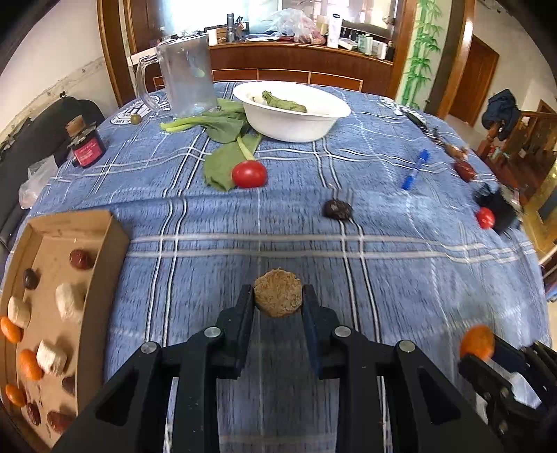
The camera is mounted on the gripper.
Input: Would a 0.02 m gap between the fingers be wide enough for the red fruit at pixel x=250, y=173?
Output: Nope.
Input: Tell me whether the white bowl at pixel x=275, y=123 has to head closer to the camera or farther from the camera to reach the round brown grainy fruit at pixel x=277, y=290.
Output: Closer.
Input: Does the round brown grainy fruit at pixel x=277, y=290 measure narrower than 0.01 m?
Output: Nope.
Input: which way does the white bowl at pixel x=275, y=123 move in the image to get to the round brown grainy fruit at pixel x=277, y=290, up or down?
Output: Down.
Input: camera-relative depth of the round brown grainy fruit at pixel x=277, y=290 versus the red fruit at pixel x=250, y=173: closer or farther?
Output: Closer.
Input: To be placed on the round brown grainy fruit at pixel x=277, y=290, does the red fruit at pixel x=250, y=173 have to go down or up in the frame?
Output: Down.
